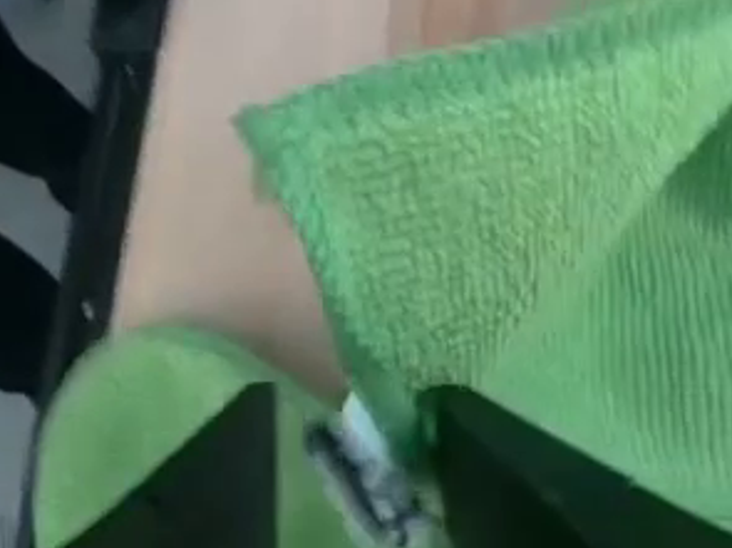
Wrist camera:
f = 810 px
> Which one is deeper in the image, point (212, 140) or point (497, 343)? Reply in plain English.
That would be point (212, 140).
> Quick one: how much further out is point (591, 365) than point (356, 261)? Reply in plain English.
Looks like 63 millimeters.
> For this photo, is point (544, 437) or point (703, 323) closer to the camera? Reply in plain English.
That would be point (544, 437).
